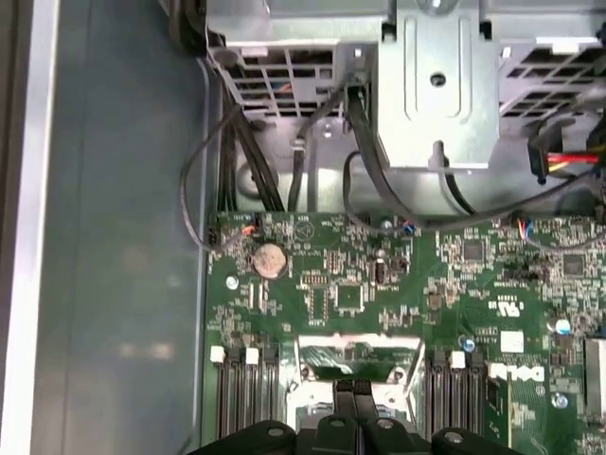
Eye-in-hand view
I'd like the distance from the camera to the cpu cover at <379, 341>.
About 22.5 centimeters.

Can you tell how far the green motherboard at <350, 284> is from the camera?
About 22.8 centimeters.

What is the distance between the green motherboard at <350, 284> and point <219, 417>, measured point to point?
About 11.3 centimeters.

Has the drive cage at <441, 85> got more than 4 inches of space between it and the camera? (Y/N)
Y.

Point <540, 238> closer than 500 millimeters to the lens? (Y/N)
Y.

